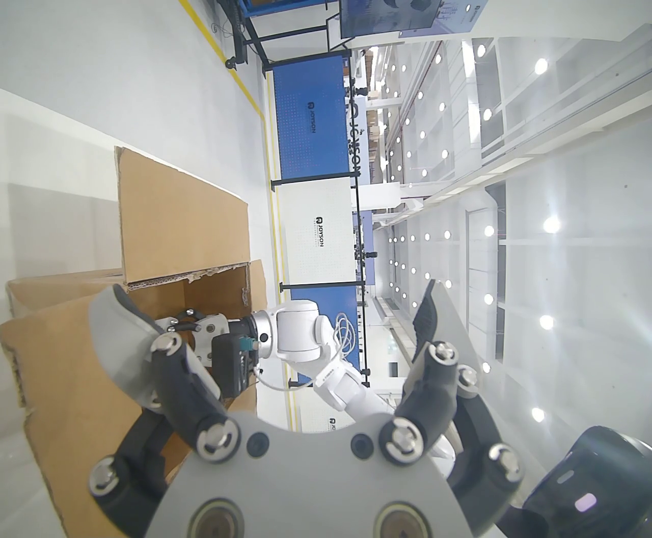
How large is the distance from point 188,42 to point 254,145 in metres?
1.171

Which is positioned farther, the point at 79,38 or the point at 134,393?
the point at 79,38

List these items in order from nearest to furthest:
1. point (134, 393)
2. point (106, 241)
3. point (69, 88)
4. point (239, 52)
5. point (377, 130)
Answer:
1. point (134, 393)
2. point (106, 241)
3. point (69, 88)
4. point (239, 52)
5. point (377, 130)

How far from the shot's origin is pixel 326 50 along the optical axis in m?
2.760

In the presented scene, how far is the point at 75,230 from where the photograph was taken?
0.308 metres

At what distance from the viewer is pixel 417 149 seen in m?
6.232

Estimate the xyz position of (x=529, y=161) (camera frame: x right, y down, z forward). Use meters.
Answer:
(3.528, -1.815, 3.726)

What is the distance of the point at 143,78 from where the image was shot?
3.854 feet

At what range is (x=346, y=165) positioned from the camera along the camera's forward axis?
117.54 inches

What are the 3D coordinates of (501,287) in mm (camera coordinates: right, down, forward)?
(3560, 257, 4448)

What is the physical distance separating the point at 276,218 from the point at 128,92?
222.1 centimetres

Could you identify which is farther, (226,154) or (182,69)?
(226,154)

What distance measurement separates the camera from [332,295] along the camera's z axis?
10.713 ft

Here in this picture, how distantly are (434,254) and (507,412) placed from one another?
12.156ft

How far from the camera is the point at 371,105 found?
6.335 m

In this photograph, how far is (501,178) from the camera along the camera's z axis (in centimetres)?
414.8

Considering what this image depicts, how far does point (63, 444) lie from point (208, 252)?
238mm

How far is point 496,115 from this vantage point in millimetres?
4029

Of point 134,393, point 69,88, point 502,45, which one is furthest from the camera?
point 502,45

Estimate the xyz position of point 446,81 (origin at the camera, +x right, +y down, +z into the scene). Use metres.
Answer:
(2.823, -3.995, 4.834)

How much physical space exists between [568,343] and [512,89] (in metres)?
4.019

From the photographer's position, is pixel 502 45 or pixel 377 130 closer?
pixel 502 45

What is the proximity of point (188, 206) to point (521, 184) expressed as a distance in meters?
5.361
